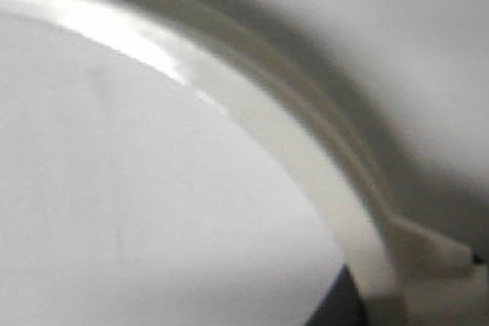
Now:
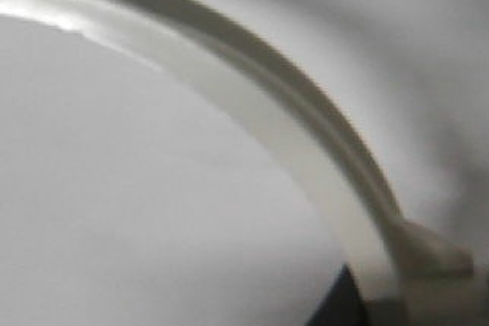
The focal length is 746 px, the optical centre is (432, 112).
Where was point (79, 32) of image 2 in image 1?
moved
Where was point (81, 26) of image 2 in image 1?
moved
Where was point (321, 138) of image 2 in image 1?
moved
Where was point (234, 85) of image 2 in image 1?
moved
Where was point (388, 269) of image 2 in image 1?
moved
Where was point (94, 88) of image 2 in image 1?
out of view
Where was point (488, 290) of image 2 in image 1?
on the gripper
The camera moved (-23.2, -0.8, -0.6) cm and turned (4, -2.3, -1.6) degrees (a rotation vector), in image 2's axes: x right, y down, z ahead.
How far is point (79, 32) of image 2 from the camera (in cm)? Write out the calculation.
In image 1: it moved, so can't triangulate
Depth: about 9.7 cm
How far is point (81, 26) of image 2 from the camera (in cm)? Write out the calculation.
In image 1: it moved, so can't triangulate
Depth: about 9.6 cm
